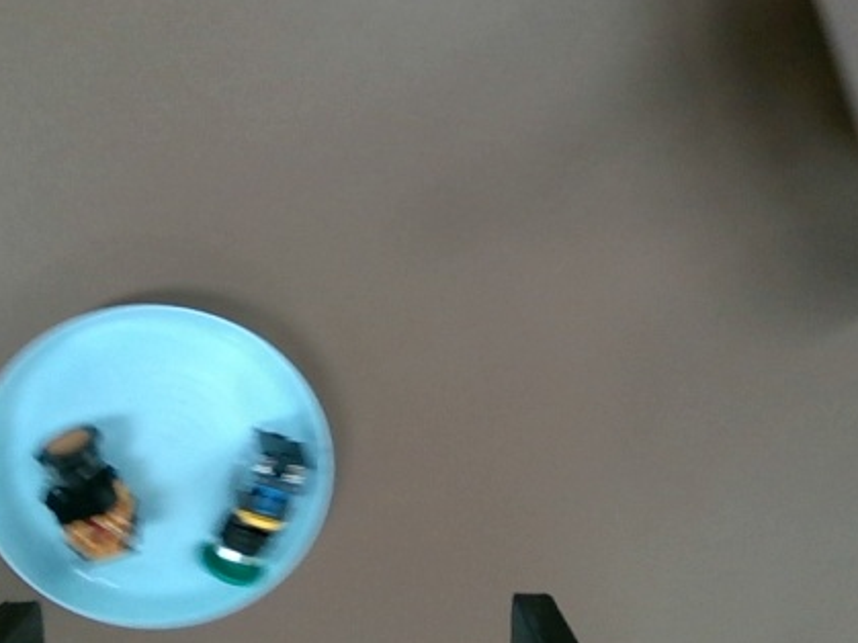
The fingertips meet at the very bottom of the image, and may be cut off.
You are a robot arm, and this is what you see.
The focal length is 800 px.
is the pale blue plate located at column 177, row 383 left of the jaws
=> yes
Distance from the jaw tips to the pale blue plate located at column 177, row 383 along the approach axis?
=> around 10.2 inches
